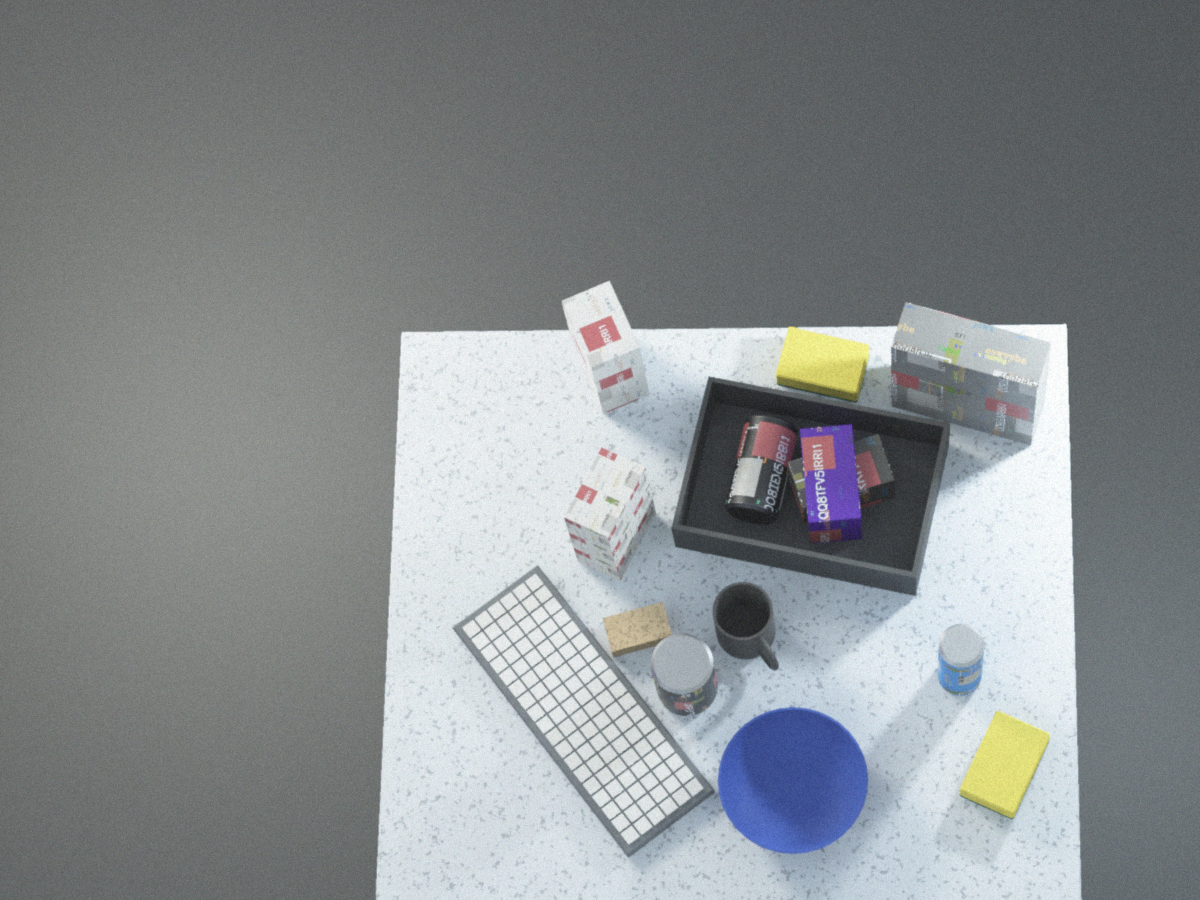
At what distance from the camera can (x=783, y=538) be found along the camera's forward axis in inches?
157.65

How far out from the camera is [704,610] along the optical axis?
13.076 ft

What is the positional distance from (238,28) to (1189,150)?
1513 mm

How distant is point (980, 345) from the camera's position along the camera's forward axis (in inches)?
151.68

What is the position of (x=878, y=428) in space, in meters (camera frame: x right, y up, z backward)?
(0.341, 0.026, -4.019)

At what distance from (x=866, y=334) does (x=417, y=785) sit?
790mm

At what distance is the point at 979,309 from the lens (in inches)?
195.76

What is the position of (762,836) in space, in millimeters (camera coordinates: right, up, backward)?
(191, -455, -3862)

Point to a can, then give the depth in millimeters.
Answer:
[761,469], 3967 millimeters

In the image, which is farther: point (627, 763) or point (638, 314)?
point (638, 314)

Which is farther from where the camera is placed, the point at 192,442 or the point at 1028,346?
the point at 192,442

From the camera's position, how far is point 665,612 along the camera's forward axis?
396.4 centimetres

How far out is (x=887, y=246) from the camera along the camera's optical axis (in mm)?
5020

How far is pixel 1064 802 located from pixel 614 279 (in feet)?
4.769

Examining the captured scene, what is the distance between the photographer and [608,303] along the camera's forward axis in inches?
155.66

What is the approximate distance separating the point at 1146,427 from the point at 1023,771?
1156mm

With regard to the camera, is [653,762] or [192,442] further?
[192,442]

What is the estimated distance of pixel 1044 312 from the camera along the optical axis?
496.1 cm
